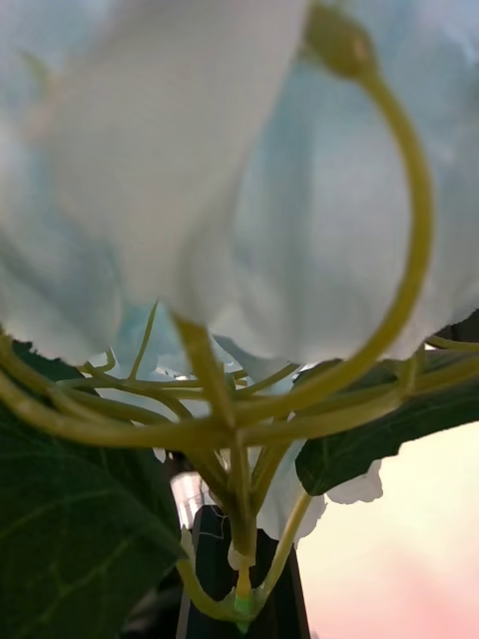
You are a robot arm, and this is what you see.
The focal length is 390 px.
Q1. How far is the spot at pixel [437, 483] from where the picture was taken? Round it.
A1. Around 50 cm.

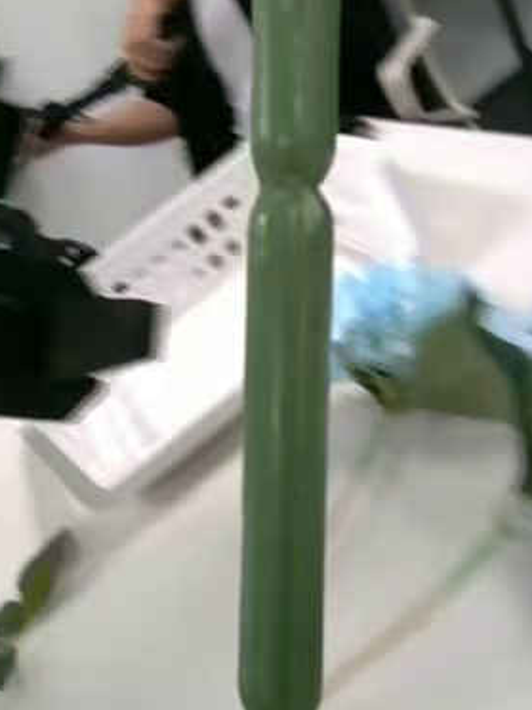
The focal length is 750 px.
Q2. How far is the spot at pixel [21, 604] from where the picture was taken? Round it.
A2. Around 58 cm.

